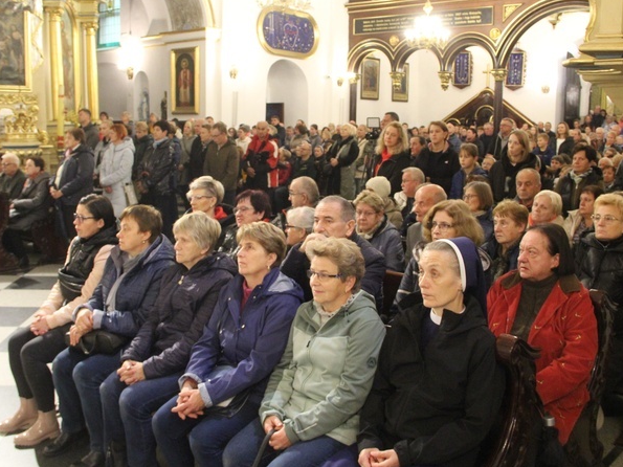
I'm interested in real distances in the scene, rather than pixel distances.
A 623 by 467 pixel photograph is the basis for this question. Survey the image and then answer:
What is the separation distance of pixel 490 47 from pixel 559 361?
498 inches

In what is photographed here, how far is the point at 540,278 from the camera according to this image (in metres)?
2.90

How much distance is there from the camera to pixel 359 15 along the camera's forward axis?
16.5 metres

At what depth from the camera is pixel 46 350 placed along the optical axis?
364 cm

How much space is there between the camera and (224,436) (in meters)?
2.81

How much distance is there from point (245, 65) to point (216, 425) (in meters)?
13.2

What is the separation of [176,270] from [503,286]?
5.17 ft

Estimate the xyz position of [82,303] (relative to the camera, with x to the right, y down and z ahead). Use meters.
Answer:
(-1.25, 0.38, 3.81)

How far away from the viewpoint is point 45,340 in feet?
12.0

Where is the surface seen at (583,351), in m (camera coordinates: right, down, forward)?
(1.10, 0.48, 2.79)

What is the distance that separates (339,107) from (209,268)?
47.2 ft

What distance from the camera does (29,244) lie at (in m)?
8.86

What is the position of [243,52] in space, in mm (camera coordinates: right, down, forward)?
(-1482, -3937, 15117)

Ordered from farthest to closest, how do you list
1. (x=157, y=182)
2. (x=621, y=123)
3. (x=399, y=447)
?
(x=621, y=123), (x=157, y=182), (x=399, y=447)

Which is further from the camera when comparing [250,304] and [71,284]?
[71,284]

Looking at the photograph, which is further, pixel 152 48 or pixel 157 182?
pixel 152 48

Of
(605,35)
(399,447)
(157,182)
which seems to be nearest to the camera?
(399,447)

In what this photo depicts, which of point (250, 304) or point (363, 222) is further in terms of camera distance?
point (363, 222)

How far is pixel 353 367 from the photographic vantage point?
102 inches

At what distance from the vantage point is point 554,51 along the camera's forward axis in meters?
19.3

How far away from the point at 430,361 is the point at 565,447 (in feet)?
2.92

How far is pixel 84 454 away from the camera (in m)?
3.50

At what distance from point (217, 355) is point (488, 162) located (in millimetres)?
5470
